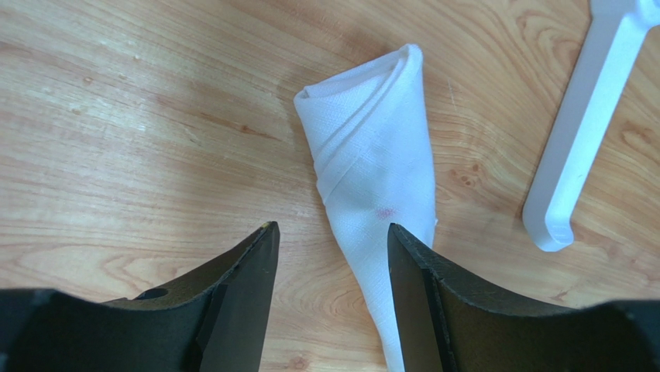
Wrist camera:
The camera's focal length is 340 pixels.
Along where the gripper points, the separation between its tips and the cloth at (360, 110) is 4.6 cm.
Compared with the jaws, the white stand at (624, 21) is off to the right.
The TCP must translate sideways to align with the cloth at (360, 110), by 1.2 cm right.
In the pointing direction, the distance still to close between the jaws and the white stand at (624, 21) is 13.5 cm.
